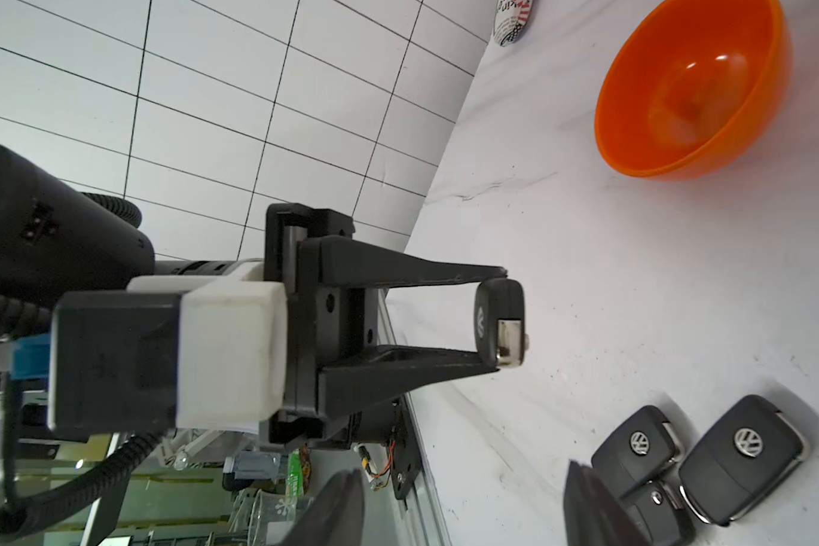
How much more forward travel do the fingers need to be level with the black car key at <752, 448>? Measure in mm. About 78 mm, forward only.
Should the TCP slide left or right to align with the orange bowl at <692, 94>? right
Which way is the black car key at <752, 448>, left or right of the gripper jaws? Right.
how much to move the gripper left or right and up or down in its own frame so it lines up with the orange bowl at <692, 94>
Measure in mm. You'd move 156 mm right and 62 mm up.
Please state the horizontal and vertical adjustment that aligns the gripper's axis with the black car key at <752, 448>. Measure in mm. Go 144 mm right and 78 mm down.
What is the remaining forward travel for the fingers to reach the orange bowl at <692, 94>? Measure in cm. 23.0 cm.
